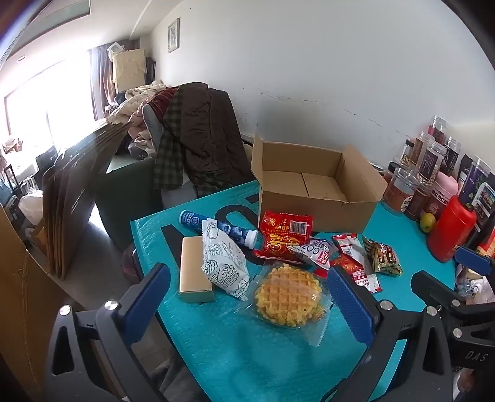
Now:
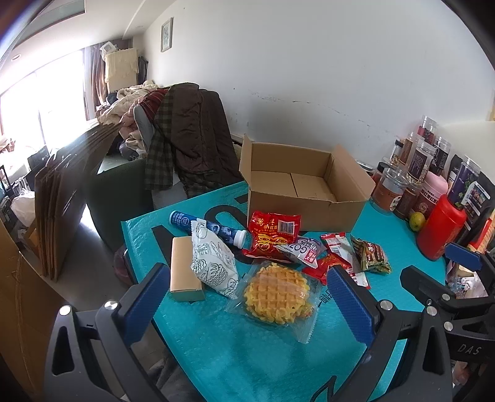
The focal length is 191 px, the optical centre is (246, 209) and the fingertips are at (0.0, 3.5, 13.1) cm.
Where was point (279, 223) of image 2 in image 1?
[291, 223]
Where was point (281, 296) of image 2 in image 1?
[292, 298]
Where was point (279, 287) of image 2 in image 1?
[291, 289]
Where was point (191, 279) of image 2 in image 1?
[201, 280]
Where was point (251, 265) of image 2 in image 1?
[263, 266]
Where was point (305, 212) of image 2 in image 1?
[317, 212]
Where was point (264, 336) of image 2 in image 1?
[274, 338]
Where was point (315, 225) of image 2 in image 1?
[327, 225]
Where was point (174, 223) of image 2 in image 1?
[184, 223]
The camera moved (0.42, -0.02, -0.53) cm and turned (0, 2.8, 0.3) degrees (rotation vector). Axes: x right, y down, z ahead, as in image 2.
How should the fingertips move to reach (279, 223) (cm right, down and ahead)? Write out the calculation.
In image 1: (291, 223)
Lens distortion: small
With the camera's turn undone = (291, 223) rotated by (0, -2.8, -0.3) degrees = (281, 223)
Shift in x = 281 - 279 = 2 px, too small to triangulate
Estimated depth ≈ 32.3 cm
Right of the camera = (x - centre x) * depth / focal length = (279 - 246) * 32.3 / 191 = 5.6 cm
Down from the camera = (y - centre y) * depth / focal length = (223 - 209) * 32.3 / 191 = 2.4 cm
From the fingertips = (right, down, depth) - fingertips = (5.6, 2.4, 32.3) - (0.0, 3.5, 13.1) = (5.6, -1.1, 19.2) cm
Would the fingertips close on that exact spot? no
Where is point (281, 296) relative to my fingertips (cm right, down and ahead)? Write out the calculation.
In image 1: (292, 298)
Lens distortion: too large to triangulate
Estimated depth ≈ 22.9 cm
Right of the camera ≈ 4.5 cm
Down from the camera ≈ 11.5 cm
From the fingertips = (right, down, depth) - fingertips = (4.5, 11.5, 22.9) - (0.0, 3.5, 13.1) = (4.5, 8.0, 9.8) cm
Would the fingertips close on that exact spot? no
